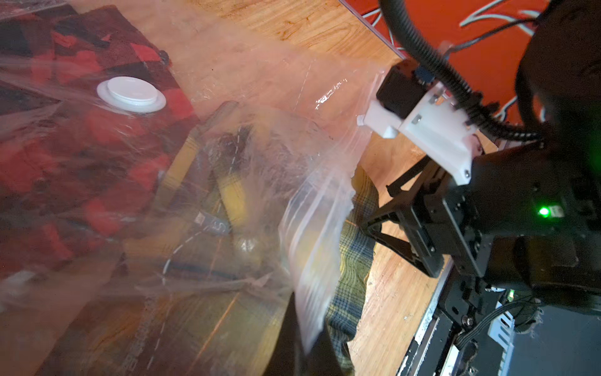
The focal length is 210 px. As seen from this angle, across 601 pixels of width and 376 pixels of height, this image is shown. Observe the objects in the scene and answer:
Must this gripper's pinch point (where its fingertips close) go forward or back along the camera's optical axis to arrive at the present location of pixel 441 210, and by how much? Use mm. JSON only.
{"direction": "forward", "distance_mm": 59}

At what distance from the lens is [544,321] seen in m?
0.31

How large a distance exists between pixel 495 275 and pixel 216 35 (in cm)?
51.4

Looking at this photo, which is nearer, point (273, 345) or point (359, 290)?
point (273, 345)

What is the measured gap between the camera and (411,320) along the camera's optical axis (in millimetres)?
269

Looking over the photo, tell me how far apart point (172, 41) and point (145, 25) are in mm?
43

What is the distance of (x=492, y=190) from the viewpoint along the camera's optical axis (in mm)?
148

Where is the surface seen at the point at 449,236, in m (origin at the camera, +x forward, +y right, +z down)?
(0.159, 0.110, 0.038)

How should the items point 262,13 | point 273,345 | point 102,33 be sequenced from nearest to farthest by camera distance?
point 273,345 → point 102,33 → point 262,13

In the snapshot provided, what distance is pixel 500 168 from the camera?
143 mm

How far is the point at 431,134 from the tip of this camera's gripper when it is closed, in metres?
0.13

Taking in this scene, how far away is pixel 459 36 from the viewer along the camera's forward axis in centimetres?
42.1

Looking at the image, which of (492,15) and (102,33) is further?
(492,15)

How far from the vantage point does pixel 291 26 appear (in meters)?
0.38

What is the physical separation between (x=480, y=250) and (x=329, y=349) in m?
0.16

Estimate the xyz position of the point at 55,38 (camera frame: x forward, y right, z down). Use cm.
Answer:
(25.5, -30.2, -16.4)

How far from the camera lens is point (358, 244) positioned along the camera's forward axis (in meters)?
0.26

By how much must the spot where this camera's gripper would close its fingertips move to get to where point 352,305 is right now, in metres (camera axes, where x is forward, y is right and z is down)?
(0.152, 0.057, 0.084)

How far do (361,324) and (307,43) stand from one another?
0.42 meters

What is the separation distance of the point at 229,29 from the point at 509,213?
41.8 centimetres

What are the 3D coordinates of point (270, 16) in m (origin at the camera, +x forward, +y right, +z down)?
(0.378, -0.060, -0.280)

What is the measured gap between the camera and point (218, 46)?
0.33m

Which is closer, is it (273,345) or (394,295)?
(273,345)

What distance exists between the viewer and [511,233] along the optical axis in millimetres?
149

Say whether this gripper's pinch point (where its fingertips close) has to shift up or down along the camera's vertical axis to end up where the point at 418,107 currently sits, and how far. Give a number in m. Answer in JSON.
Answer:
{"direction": "up", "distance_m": 0.099}

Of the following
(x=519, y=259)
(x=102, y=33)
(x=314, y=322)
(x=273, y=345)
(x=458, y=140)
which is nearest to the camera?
(x=314, y=322)

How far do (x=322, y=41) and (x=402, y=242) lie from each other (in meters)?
0.35
